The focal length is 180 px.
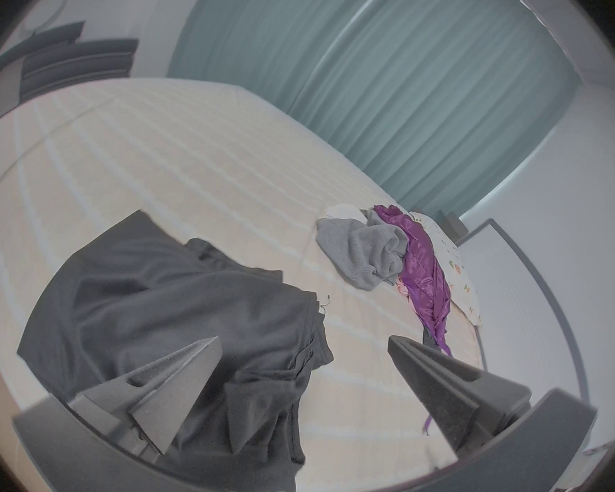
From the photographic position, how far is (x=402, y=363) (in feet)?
0.24

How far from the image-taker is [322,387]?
19.1 cm

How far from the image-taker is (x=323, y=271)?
0.32 metres

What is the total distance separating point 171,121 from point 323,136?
1.25m

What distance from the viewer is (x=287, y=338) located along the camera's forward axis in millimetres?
194

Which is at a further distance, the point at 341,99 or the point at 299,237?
the point at 341,99

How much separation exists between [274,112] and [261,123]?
358 mm

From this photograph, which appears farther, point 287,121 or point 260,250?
point 287,121

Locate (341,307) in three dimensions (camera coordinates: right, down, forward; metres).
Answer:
(0.056, 0.103, 0.290)

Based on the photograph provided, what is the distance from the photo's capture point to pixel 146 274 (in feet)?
0.47

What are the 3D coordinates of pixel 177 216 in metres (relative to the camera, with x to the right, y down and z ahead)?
(-0.180, -0.043, 0.218)

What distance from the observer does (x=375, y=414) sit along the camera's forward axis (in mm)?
197

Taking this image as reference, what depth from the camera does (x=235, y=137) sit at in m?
0.45

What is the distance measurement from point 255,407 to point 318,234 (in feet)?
0.97

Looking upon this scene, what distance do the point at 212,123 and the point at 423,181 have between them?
59.46 inches

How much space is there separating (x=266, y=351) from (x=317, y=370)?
0.08 m

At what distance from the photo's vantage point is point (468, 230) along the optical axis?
1.14 meters

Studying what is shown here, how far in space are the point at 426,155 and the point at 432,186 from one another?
0.26 m

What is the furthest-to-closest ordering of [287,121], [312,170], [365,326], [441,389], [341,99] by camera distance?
[341,99]
[287,121]
[312,170]
[365,326]
[441,389]

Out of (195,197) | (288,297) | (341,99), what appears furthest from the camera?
(341,99)

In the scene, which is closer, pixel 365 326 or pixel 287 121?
pixel 365 326

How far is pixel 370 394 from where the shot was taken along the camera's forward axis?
0.21 m

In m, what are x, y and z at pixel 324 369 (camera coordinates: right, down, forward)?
(0.022, 0.162, 0.208)
